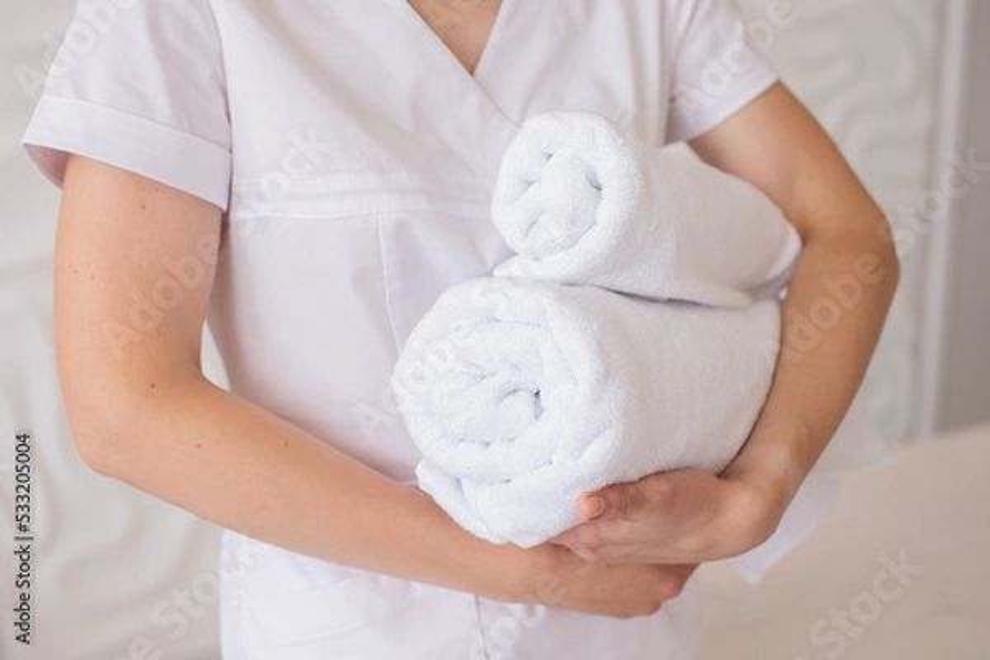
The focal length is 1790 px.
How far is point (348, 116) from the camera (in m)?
1.367
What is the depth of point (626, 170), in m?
1.270
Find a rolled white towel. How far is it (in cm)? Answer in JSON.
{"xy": [571, 396], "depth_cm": 121.1}
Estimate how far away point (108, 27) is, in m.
1.306
